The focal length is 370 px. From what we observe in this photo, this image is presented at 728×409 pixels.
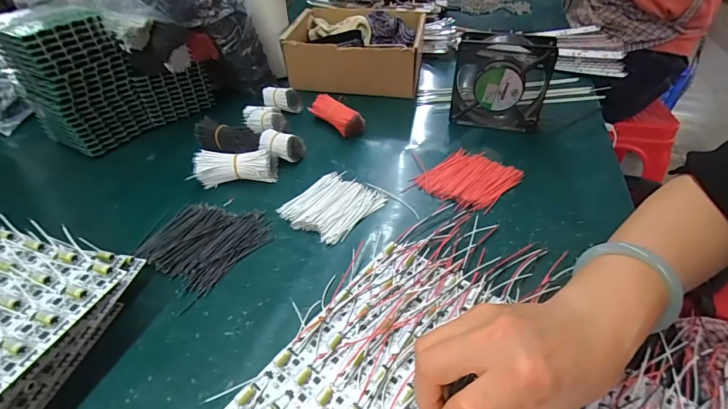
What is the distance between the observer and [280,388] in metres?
0.271

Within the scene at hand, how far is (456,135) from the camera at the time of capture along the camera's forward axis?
53.7 cm

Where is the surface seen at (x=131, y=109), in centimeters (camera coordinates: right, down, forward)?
(-32.2, -13.2, 51.4)

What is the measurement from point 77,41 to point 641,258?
60.3 centimetres

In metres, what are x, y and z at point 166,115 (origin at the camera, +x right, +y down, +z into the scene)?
(-0.295, -0.133, 0.555)

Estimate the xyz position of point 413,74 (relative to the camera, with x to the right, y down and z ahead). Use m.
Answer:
(0.077, -0.202, 0.578)

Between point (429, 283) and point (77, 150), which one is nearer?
point (429, 283)

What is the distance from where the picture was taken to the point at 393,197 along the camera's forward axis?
431 millimetres

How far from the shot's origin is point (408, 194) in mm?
435

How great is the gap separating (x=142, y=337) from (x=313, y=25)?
581mm

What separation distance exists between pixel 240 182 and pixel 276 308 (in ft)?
0.638

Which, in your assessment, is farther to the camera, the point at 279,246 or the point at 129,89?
the point at 129,89

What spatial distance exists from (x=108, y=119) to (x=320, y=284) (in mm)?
383

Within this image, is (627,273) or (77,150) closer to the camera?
(627,273)

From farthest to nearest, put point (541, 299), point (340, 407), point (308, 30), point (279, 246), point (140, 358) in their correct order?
point (308, 30) → point (279, 246) → point (541, 299) → point (140, 358) → point (340, 407)

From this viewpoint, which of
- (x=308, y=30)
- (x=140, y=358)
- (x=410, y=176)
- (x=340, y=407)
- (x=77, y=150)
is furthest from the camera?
(x=308, y=30)

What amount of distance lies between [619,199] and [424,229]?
222mm

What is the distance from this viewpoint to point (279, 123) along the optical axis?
1.713 ft

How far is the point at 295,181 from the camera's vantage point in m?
0.460

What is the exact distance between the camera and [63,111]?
44.7 cm

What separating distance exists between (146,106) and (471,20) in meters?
0.766

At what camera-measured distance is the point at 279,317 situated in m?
0.317

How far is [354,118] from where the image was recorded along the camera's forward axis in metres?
0.516
